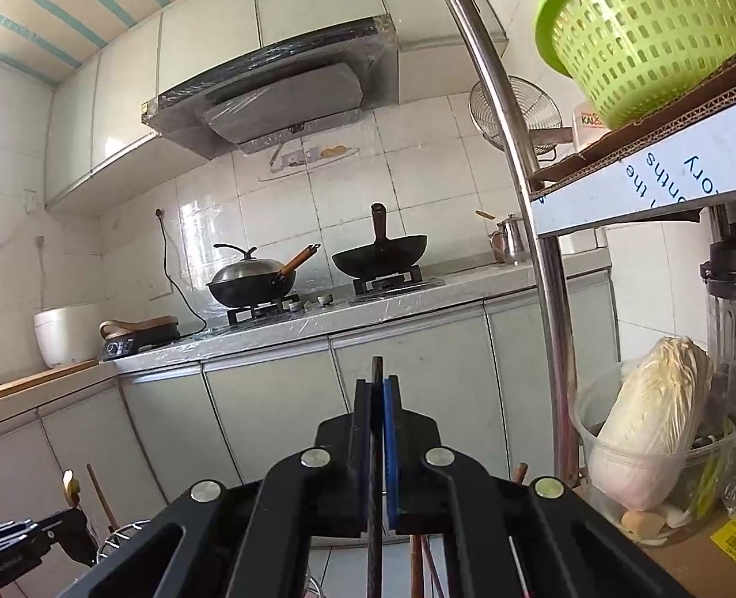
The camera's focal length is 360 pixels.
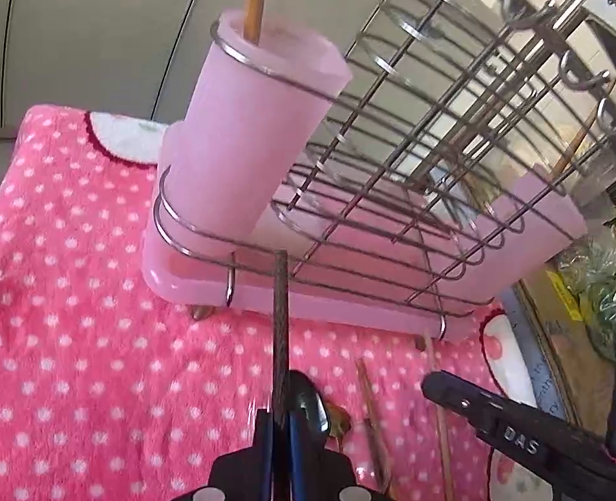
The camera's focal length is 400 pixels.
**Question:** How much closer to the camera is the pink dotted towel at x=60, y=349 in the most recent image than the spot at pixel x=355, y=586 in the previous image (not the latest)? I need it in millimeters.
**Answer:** 600 millimetres

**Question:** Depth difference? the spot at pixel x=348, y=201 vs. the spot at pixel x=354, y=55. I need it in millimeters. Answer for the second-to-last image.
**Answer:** approximately 442 millimetres

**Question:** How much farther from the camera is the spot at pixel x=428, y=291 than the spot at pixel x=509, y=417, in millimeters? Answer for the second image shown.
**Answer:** approximately 116 millimetres

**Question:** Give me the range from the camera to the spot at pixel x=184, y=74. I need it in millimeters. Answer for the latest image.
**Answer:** approximately 858 millimetres

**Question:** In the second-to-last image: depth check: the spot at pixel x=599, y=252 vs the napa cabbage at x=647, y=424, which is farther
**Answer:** the spot at pixel x=599, y=252

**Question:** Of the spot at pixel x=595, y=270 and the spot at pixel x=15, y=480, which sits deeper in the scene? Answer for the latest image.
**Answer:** the spot at pixel x=595, y=270

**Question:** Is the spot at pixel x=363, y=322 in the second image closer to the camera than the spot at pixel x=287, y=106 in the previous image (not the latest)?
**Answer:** yes

